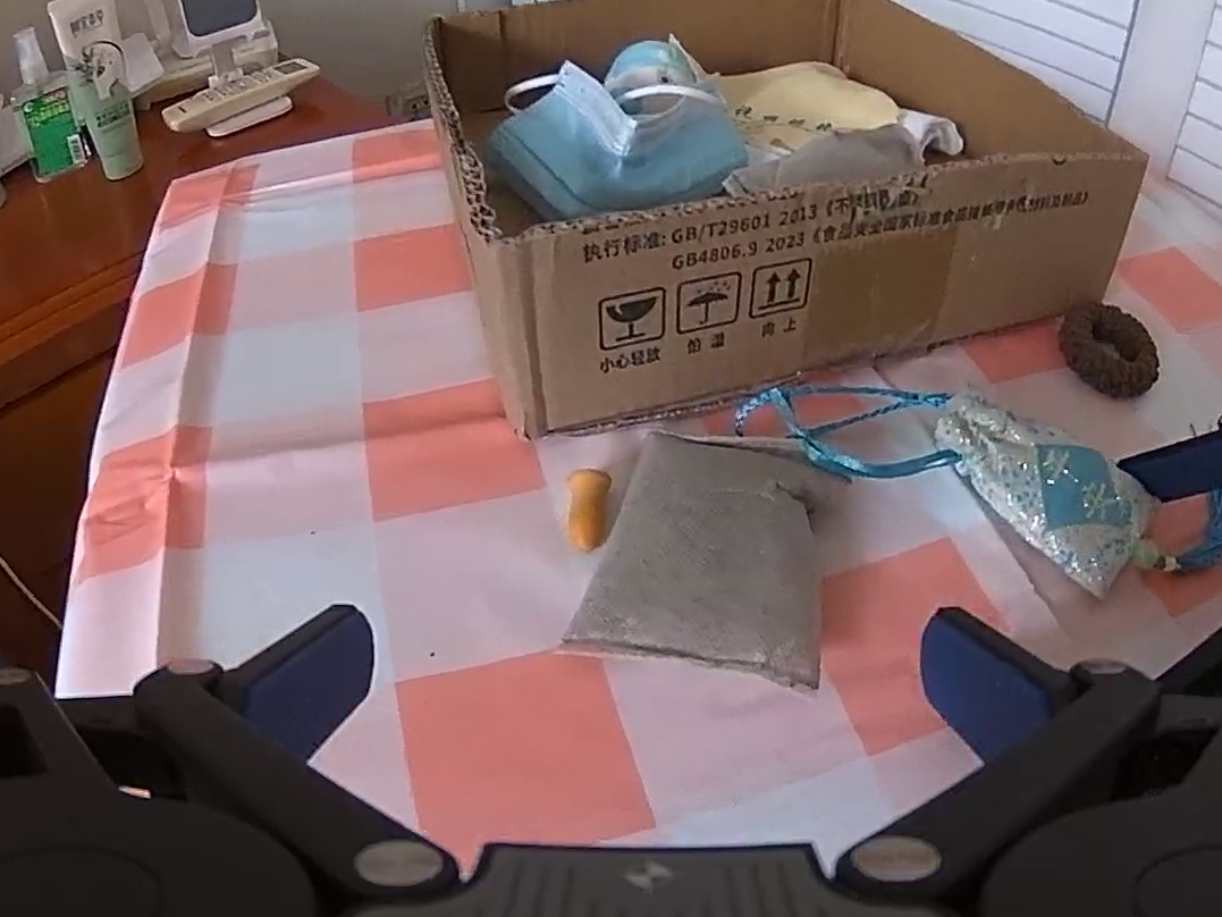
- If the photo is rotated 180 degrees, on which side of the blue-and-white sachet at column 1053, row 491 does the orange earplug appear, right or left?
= right
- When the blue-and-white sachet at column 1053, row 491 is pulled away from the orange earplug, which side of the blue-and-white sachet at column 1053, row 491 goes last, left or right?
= left
